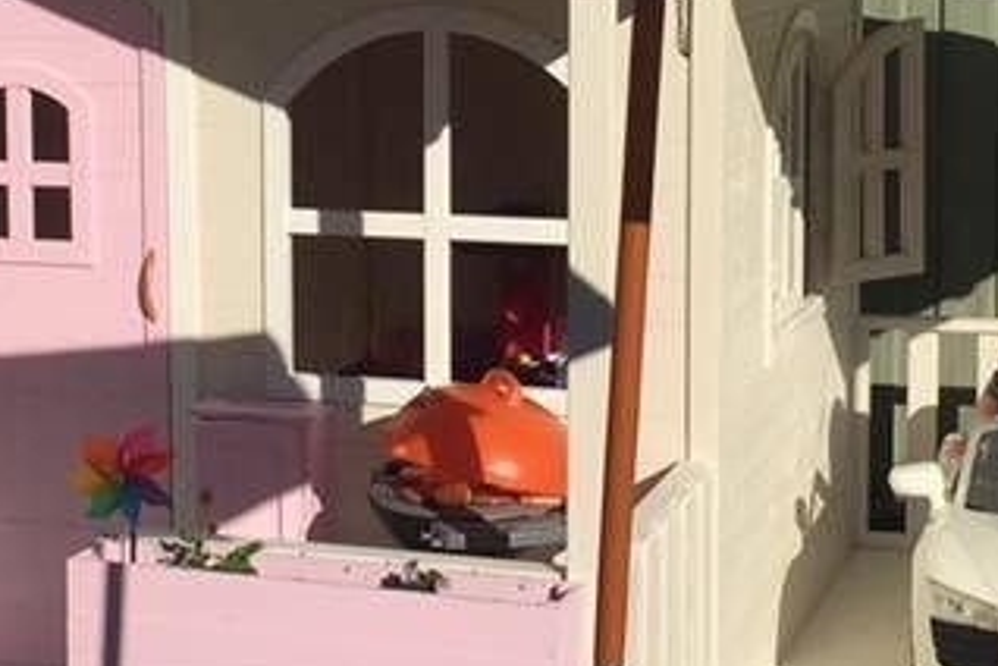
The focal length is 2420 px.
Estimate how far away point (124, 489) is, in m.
6.21
